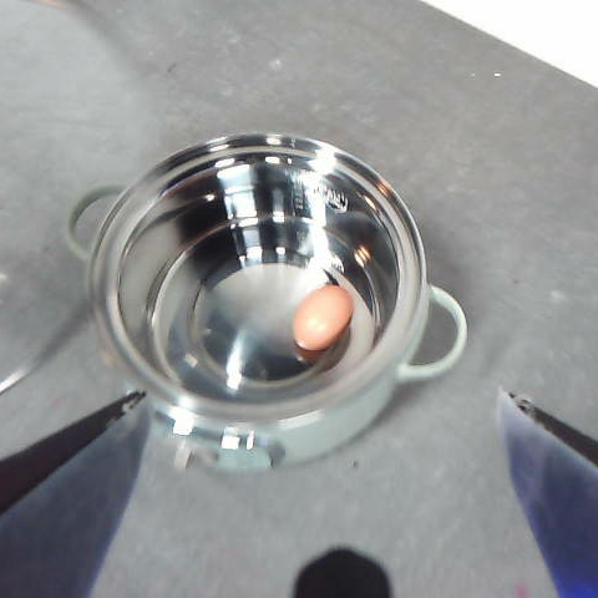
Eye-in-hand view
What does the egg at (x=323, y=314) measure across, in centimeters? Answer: 6.1 centimeters
